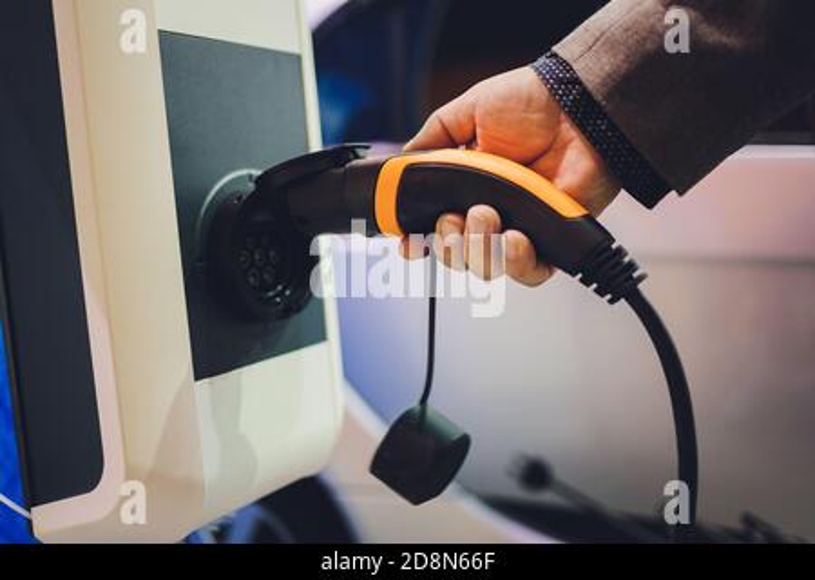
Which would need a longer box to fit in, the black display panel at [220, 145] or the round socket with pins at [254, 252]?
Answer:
the black display panel
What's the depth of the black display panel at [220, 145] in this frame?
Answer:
87.2 cm
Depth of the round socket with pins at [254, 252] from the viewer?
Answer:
88.1 cm
